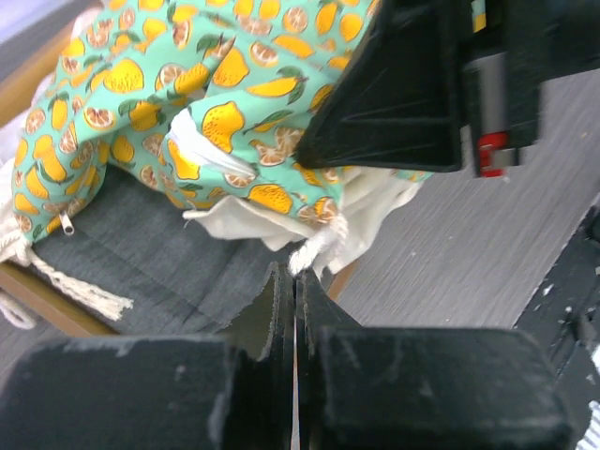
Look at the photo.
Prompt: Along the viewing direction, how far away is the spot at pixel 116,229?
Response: 331 millimeters

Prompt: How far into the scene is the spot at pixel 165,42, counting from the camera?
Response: 193 millimeters

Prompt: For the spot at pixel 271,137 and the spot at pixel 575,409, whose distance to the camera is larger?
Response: the spot at pixel 575,409

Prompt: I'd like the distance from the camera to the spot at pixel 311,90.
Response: 171 millimeters

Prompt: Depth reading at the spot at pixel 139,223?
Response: 335 millimeters

